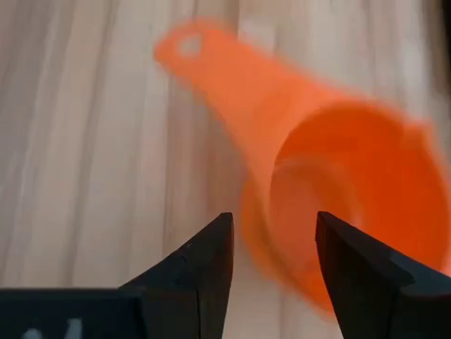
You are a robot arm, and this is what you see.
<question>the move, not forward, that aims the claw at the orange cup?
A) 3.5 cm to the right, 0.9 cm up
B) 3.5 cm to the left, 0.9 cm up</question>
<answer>A)</answer>
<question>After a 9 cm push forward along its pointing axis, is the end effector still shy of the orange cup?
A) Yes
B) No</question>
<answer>B)</answer>
